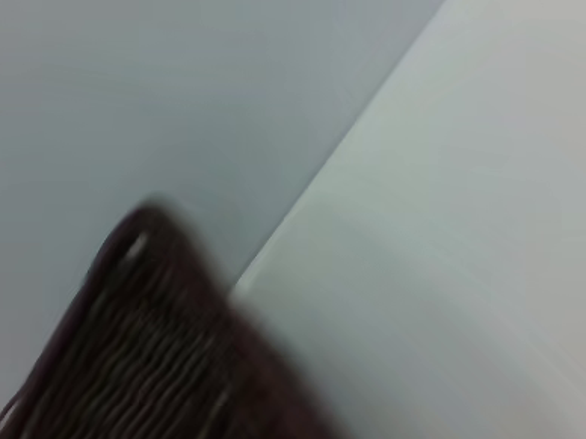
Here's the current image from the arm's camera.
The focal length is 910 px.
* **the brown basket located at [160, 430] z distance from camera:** 15 inches
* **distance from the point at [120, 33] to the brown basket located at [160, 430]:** 8 inches
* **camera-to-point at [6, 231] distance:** 20 inches
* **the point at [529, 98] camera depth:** 15 inches
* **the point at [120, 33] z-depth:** 18 inches
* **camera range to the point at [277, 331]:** 19 inches
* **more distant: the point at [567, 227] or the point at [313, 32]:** The point at [313, 32]
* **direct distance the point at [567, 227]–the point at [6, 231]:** 12 inches
